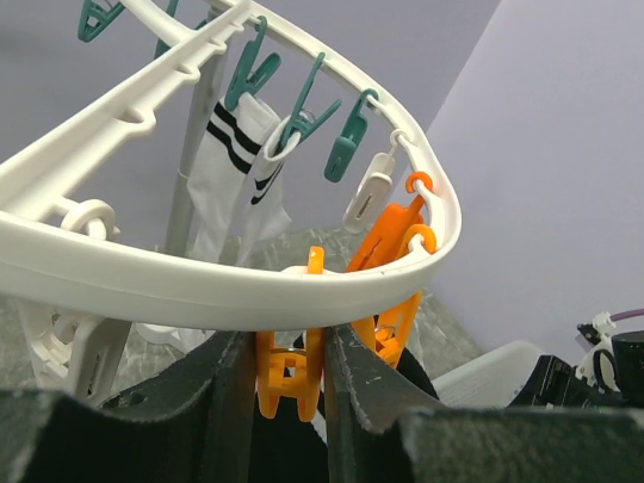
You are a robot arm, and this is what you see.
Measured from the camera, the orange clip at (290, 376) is fourteen centimetres away.
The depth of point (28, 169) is ten centimetres.
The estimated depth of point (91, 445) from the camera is four centimetres.
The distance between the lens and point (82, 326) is eleven centimetres.
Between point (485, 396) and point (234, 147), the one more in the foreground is point (234, 147).
